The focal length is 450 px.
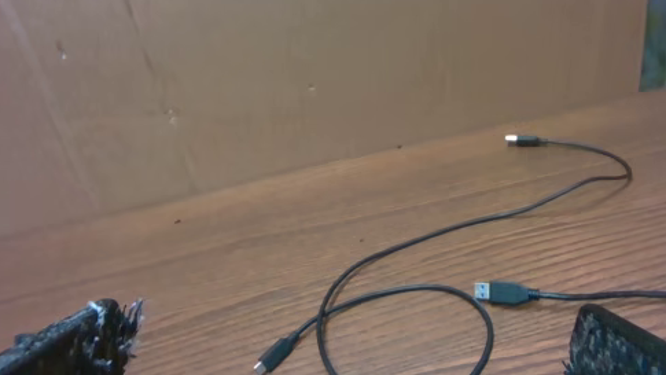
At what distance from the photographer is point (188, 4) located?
547 mm

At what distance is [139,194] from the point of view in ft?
2.131

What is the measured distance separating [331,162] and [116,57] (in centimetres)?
31.1

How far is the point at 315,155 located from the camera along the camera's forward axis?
0.640m

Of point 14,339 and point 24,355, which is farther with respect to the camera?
point 14,339

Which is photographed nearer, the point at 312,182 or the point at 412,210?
the point at 412,210

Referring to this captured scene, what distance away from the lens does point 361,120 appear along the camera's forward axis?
621mm

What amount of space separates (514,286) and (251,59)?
16.53 inches

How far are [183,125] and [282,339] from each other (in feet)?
1.203

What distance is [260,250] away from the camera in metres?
0.479

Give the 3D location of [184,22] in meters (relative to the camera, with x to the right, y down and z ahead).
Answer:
(-0.185, -0.207, 0.555)

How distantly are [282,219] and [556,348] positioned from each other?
0.321 metres

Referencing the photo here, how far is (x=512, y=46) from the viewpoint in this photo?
1.925 ft

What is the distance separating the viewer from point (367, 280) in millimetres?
398

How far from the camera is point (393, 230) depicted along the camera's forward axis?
456 millimetres

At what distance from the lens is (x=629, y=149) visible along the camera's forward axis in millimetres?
487

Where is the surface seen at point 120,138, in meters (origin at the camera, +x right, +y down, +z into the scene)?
(-0.287, -0.068, 0.614)

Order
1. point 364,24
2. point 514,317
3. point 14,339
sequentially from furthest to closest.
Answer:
point 364,24 > point 14,339 > point 514,317

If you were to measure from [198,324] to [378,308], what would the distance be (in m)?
0.158

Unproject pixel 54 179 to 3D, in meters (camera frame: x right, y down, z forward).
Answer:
(-0.384, -0.012, 0.633)

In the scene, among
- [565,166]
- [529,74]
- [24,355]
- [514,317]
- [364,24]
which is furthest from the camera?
[529,74]

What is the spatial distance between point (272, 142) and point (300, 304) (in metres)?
0.292
